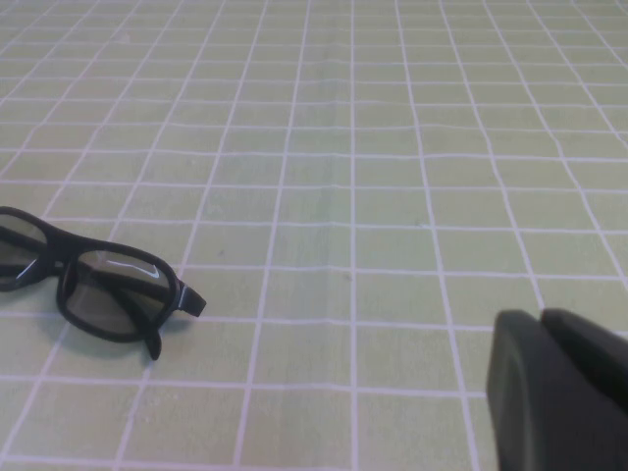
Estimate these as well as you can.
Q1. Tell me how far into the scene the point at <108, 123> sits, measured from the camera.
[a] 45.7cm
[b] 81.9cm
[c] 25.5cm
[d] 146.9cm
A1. [a]

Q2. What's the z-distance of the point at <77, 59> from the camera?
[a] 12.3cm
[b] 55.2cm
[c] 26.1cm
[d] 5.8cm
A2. [b]

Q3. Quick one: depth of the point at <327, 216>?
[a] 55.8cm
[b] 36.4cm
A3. [b]

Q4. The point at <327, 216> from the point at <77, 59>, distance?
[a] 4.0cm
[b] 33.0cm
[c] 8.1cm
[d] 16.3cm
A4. [b]

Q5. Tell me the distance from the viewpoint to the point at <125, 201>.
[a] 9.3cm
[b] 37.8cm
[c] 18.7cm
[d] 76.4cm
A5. [b]

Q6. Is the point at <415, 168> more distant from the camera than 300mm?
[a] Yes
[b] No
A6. [a]

